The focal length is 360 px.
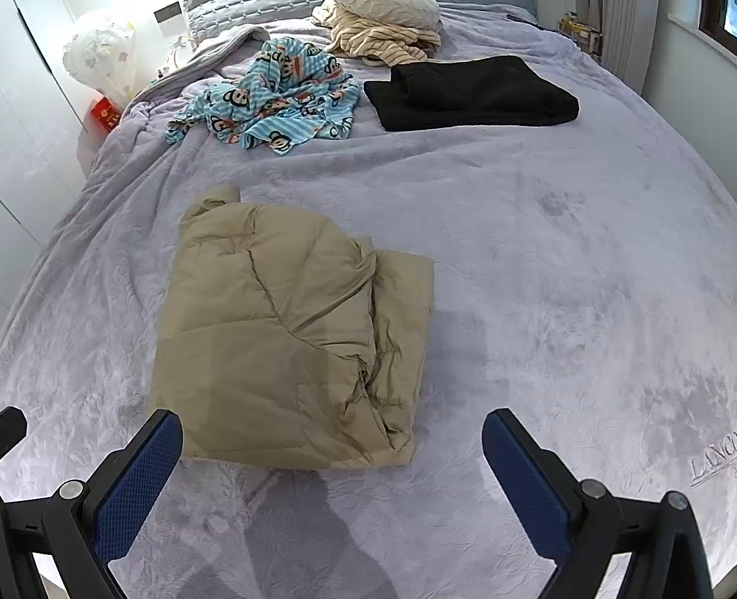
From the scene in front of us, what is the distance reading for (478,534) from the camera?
0.931ft

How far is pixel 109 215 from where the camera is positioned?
631 mm

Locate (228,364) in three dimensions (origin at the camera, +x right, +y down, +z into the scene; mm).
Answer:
(-126, 59, 303)

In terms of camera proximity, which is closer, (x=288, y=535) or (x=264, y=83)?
(x=288, y=535)

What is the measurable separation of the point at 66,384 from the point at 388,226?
1.869 ft

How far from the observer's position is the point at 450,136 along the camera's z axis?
2.084ft

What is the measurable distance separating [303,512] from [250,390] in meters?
0.140

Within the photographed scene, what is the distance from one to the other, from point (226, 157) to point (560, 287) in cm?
67.6

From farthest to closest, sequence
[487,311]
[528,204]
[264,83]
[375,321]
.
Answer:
[264,83]
[528,204]
[487,311]
[375,321]

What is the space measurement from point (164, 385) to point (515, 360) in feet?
1.264

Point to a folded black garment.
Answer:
(474,91)

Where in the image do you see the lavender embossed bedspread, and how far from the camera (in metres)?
(573, 321), 0.410 metres

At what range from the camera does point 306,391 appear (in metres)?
0.299

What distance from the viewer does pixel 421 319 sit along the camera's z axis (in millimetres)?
352

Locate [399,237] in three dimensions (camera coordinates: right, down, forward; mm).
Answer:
(45, -88, 508)

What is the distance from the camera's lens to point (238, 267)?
1.189ft

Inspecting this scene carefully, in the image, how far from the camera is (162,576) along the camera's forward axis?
0.246 m

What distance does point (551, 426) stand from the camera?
0.341 m

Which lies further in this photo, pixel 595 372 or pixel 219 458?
pixel 595 372
